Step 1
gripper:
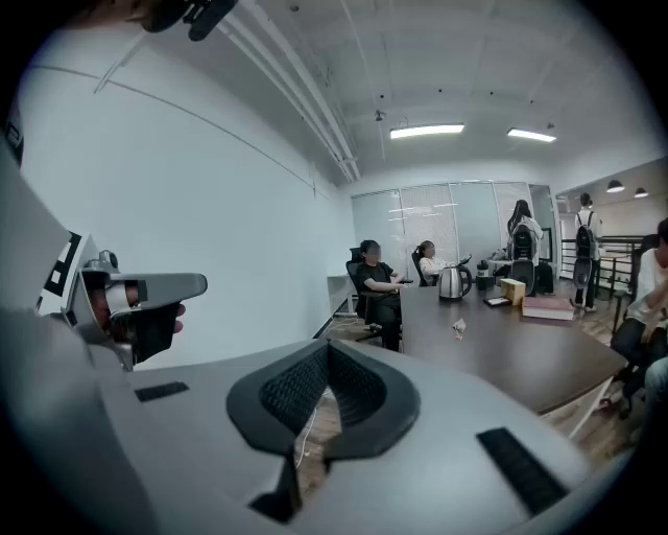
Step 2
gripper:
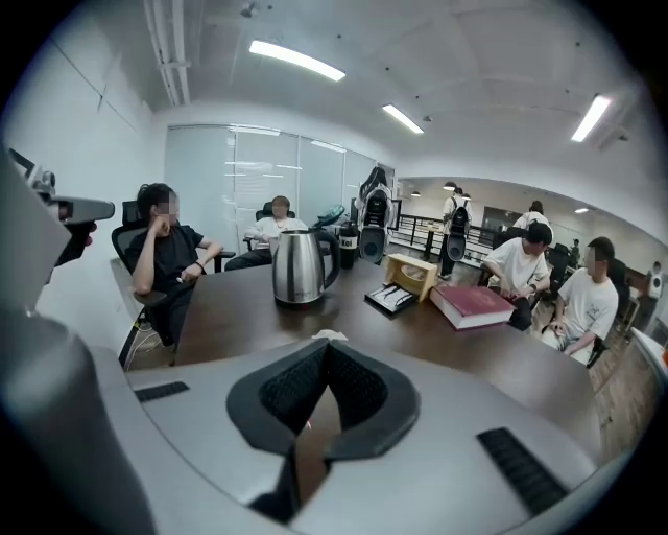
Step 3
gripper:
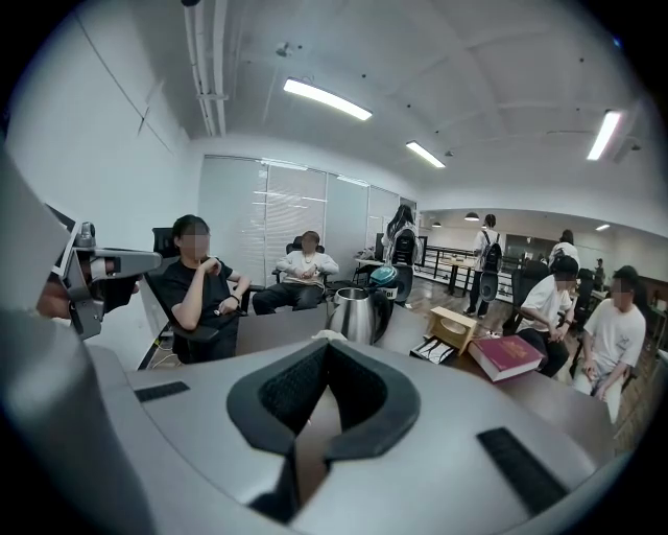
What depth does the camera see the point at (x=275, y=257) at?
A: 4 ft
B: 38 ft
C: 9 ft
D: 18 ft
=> C
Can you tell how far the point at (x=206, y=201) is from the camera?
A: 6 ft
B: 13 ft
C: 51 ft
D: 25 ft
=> A
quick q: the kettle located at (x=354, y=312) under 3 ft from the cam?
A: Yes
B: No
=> A
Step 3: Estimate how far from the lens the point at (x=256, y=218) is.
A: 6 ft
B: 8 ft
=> B
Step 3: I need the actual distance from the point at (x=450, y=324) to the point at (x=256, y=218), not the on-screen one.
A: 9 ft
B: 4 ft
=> A
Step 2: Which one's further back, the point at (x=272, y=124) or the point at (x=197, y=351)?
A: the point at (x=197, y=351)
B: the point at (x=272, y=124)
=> B
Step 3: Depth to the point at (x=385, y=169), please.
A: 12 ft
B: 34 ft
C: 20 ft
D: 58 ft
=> A
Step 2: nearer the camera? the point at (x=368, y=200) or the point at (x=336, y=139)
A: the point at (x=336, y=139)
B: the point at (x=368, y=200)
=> B
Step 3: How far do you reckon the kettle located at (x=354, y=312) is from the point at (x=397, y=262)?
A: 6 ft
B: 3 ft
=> A
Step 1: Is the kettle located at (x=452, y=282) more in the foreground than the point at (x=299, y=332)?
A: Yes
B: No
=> A
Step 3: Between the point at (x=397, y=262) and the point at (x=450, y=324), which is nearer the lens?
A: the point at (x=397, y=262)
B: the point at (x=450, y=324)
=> B
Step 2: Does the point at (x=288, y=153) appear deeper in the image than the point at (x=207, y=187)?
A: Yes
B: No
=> A
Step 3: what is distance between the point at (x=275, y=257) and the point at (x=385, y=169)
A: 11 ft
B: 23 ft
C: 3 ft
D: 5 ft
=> A
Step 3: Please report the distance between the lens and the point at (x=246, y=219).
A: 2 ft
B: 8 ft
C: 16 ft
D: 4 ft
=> B
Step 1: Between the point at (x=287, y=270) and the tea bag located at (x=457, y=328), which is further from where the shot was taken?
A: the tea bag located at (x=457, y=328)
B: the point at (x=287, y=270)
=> B
